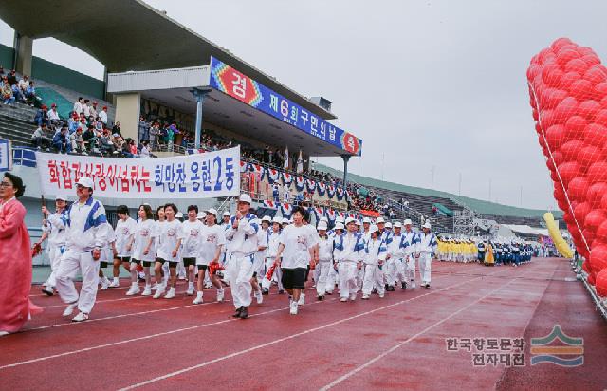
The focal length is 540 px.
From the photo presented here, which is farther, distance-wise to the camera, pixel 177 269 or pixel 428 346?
pixel 177 269

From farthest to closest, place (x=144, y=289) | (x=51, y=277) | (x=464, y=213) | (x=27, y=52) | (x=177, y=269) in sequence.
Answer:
(x=464, y=213), (x=27, y=52), (x=177, y=269), (x=144, y=289), (x=51, y=277)

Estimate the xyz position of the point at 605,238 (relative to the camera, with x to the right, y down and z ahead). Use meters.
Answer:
(2.85, 0.41, 5.07)

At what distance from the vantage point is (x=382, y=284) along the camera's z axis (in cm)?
1368

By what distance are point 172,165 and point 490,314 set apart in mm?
8295

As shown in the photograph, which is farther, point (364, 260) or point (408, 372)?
point (364, 260)

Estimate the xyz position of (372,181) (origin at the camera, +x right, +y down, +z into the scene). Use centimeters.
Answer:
(832, -166, 6506)

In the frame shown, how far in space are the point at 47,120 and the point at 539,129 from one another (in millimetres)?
16359

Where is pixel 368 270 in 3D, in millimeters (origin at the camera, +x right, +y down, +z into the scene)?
(1587, 1841, 13125)

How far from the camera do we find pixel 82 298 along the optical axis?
7.90 meters

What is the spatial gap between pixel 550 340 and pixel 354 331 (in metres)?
2.87

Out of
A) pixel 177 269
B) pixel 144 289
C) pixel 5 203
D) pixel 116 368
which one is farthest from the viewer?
pixel 177 269

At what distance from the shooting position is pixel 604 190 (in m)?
5.27

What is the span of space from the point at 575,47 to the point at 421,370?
427 cm

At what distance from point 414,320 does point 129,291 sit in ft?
19.4

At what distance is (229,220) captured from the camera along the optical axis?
13180mm

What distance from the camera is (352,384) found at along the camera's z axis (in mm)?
5160

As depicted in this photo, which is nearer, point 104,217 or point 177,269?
point 104,217

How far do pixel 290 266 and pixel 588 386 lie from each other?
17.9 feet

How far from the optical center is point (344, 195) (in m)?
35.8

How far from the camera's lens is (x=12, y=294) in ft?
21.7

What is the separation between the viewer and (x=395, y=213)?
45.0 meters

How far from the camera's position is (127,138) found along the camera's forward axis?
22094mm
